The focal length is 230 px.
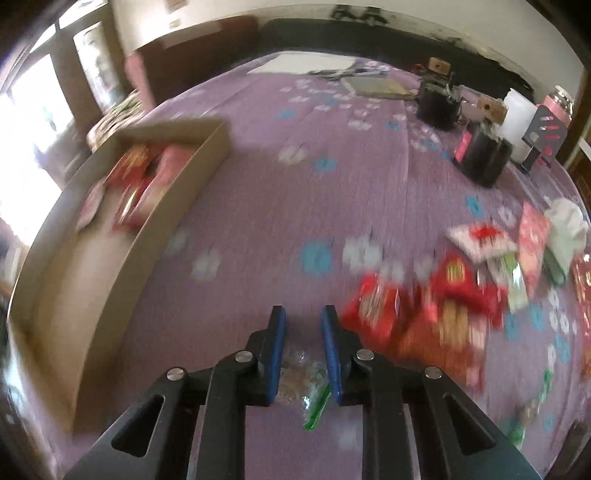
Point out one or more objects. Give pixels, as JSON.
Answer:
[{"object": "clear packet", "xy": [301, 380]}]

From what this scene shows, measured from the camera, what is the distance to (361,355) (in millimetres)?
79

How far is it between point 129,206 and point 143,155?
0.248 feet

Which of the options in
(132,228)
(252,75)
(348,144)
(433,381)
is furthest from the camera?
(252,75)

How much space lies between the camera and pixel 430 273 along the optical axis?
0.456ft

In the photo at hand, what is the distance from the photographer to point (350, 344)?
3.43 inches

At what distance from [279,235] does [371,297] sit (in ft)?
0.244

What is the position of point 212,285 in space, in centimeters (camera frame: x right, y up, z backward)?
(-5.8, -2.0, -13.9)

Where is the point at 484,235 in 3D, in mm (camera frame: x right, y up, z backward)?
(146, 15, -138)

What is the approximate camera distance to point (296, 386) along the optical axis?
0.110 m

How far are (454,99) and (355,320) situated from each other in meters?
0.301

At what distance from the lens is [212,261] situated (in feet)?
0.484

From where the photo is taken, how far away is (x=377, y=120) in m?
0.233

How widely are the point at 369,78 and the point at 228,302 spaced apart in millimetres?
422

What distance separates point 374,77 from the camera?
1.029 ft

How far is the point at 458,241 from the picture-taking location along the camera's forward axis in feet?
0.474

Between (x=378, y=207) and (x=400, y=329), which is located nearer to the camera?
(x=400, y=329)
